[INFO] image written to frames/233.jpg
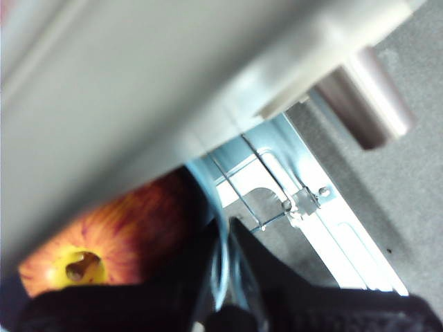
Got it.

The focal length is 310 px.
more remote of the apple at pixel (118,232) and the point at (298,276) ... the apple at pixel (118,232)
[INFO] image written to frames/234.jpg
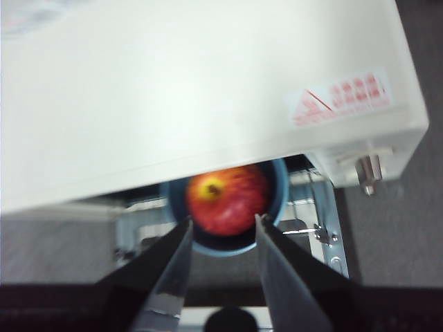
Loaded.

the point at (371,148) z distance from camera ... 19 cm
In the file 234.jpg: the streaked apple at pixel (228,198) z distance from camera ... 26 cm
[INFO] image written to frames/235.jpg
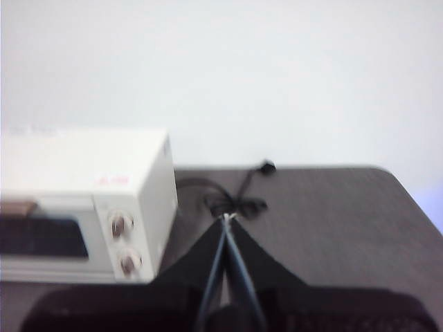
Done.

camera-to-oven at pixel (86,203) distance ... 43 cm
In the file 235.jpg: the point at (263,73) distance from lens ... 73 cm
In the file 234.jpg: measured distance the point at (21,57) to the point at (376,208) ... 39 cm
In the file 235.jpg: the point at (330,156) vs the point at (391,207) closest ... the point at (391,207)
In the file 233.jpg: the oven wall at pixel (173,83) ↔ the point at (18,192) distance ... 7 cm
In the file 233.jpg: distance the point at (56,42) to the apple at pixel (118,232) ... 6 cm
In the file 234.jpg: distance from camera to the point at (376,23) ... 17 cm
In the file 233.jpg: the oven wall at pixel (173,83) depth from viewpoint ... 9 cm
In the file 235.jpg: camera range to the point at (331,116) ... 79 cm
